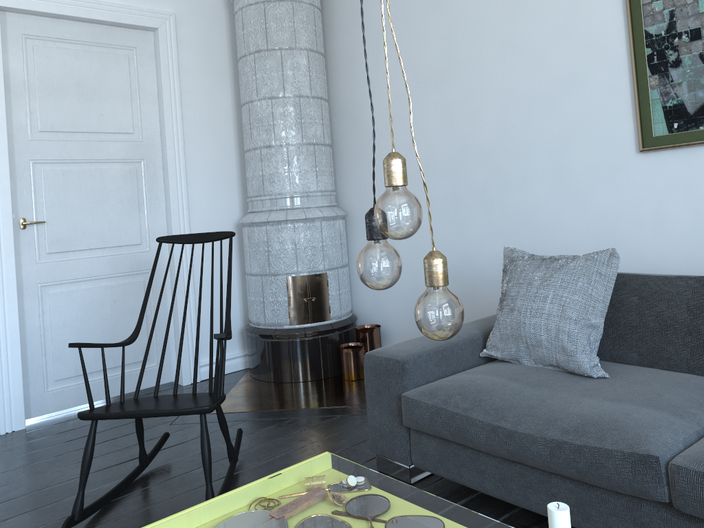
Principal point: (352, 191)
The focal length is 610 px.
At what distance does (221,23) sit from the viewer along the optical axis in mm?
4336

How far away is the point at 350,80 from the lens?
4188 mm

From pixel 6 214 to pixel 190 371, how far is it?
149 centimetres

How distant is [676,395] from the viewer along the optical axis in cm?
194

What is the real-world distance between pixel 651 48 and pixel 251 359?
9.66 ft

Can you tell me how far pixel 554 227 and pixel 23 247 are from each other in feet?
9.61

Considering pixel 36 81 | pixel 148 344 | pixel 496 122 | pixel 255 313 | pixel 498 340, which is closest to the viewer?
pixel 498 340

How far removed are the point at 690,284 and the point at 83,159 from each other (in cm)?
329

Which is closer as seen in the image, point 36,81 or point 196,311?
point 36,81

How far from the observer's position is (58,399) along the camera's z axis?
3.52 metres

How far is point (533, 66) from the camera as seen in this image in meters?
3.11

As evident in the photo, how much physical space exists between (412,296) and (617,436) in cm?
216

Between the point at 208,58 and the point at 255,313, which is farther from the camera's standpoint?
the point at 208,58

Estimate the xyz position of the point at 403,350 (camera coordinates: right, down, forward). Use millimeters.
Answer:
(203, 627, 2397)

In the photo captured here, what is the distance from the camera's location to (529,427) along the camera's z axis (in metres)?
1.88

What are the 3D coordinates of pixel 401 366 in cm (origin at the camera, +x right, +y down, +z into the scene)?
(19, 66, 229)

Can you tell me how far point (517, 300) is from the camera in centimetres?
245

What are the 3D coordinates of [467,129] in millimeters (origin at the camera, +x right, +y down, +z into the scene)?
(659, -354, 3445)

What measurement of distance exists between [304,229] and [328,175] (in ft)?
1.42

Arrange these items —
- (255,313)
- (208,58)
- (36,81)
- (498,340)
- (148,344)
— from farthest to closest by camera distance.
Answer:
1. (208,58)
2. (255,313)
3. (36,81)
4. (148,344)
5. (498,340)

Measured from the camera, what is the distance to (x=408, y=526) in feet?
33.2

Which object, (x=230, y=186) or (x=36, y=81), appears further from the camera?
(x=230, y=186)

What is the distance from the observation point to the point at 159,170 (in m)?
4.02
